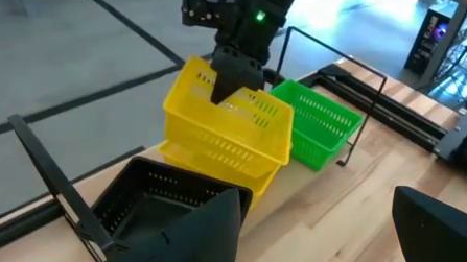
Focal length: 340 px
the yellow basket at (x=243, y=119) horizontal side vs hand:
Left.
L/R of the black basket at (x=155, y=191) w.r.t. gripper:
Left.
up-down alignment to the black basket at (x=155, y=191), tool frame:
6.0 inches down.
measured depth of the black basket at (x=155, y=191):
17.2 inches.
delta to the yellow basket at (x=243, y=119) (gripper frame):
2.7 inches to the left / 2.9 inches down / 14.3 inches forward.
